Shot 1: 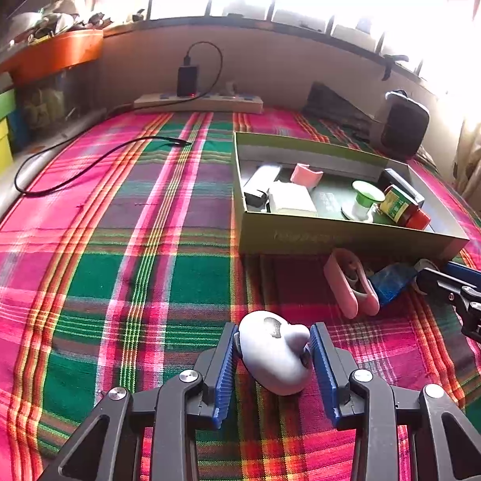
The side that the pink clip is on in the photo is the right.
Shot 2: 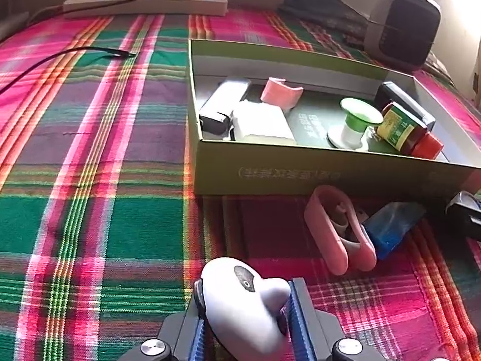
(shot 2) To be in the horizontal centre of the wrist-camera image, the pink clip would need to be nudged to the left.
